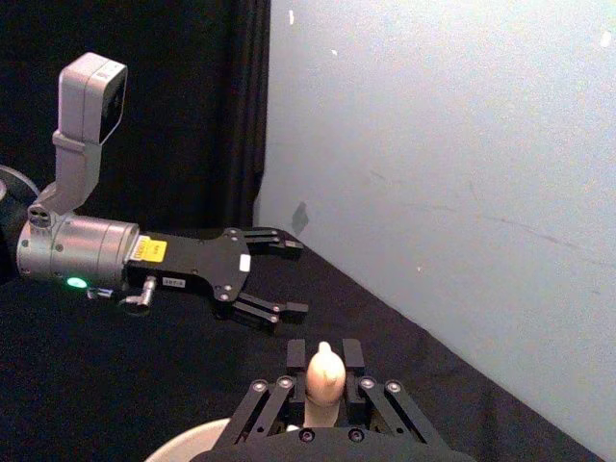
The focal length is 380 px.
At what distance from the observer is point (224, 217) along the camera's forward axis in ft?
3.109

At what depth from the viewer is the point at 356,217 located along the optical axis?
64.1cm

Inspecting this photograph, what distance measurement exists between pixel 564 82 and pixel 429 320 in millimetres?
317

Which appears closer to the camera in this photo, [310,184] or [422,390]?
[422,390]

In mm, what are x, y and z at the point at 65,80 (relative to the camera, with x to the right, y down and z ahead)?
(-131, -82, 205)

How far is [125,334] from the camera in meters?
0.423

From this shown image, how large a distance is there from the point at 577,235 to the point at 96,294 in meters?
0.447

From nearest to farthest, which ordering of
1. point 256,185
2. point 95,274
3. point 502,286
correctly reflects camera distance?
point 95,274 < point 502,286 < point 256,185

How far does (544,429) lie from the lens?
0.360m

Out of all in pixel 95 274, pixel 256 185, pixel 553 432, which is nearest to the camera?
pixel 95 274

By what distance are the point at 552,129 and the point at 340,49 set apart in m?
0.402

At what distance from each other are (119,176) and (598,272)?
849 millimetres

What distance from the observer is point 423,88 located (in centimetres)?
50.2

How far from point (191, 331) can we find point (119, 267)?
7.04 inches

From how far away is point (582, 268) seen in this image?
0.352 meters

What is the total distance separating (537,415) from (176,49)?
0.891 metres

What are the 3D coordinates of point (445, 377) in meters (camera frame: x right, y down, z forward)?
(0.154, 0.163, 0.418)

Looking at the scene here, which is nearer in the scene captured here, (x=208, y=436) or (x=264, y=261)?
(x=208, y=436)

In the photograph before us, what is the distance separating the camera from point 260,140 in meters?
0.919

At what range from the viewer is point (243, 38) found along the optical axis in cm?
85.9

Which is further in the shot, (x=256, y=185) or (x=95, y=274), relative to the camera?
(x=256, y=185)

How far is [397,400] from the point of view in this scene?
128 millimetres

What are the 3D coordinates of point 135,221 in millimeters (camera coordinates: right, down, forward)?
(-396, -22, 875)
